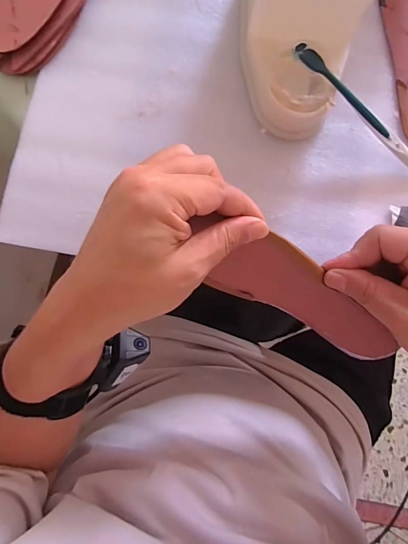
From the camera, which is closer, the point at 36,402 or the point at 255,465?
the point at 36,402

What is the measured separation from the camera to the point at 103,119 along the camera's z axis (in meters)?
0.350

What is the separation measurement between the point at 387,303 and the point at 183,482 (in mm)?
224

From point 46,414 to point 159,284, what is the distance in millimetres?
159

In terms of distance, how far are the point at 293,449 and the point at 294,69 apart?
1.219 feet

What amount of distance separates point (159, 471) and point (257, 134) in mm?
320

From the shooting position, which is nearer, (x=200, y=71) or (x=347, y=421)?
(x=200, y=71)

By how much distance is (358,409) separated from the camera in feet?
1.681

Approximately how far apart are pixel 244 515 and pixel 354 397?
270 millimetres

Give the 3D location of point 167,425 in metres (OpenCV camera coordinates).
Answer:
(-0.034, 0.148, 0.370)

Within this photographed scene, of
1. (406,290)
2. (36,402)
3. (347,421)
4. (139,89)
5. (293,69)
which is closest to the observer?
(406,290)

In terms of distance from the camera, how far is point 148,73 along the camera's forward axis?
1.149ft

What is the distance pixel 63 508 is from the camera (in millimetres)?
305

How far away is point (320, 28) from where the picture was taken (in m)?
0.282

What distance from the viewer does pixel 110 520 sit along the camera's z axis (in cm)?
29.9

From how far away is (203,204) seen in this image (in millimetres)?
208

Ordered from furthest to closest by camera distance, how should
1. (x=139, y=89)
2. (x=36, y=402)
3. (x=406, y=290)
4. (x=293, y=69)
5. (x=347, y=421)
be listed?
(x=347, y=421) > (x=139, y=89) > (x=293, y=69) > (x=36, y=402) > (x=406, y=290)

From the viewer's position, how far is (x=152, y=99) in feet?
1.146

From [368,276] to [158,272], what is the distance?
5.83 inches

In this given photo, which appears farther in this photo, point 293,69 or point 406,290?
point 293,69

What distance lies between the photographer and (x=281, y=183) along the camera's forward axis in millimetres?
346

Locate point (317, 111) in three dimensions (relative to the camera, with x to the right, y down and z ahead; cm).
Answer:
(10.6, -15.0, 31.1)

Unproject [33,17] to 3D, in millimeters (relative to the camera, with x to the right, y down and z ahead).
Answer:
(-169, -255, 348)
